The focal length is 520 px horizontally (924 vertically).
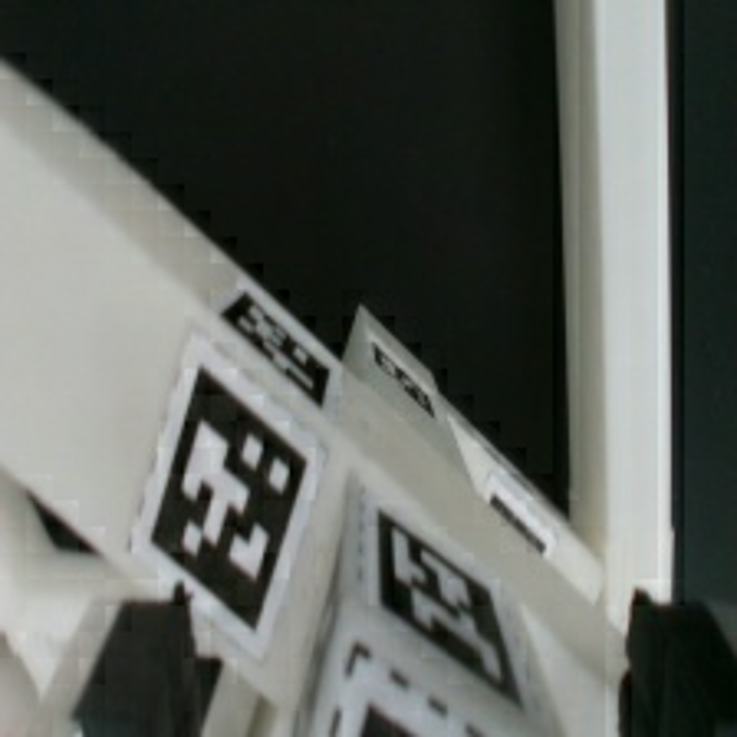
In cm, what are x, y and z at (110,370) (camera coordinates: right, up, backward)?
(-4.7, -0.1, -9.3)

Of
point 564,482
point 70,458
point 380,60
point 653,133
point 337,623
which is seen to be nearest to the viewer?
point 337,623

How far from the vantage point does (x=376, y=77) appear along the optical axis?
17.7 cm

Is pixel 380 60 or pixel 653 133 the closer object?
pixel 653 133

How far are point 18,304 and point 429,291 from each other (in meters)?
0.126

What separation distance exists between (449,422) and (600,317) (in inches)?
2.02

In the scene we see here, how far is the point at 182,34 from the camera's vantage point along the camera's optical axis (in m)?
0.173

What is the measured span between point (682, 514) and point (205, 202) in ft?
0.622

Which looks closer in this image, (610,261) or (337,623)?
(337,623)

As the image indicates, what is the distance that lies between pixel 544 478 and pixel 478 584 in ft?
0.385

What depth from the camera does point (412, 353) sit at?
0.188 meters

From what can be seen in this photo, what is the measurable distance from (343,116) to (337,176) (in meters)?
0.011

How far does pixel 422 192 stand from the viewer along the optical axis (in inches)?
7.16

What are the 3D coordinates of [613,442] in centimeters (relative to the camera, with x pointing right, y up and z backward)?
(7.6, -1.4, -16.6)

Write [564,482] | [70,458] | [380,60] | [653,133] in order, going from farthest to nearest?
[564,482] → [380,60] → [653,133] → [70,458]

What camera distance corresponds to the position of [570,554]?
0.172 metres

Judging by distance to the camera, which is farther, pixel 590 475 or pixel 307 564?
pixel 590 475

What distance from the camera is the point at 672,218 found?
0.618ft

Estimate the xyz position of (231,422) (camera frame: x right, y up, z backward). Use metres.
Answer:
(-0.026, -0.006, -0.094)

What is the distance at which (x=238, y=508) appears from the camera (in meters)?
0.095

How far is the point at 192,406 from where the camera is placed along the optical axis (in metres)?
0.094

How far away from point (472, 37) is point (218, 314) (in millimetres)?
118

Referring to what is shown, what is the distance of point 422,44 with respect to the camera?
0.578ft
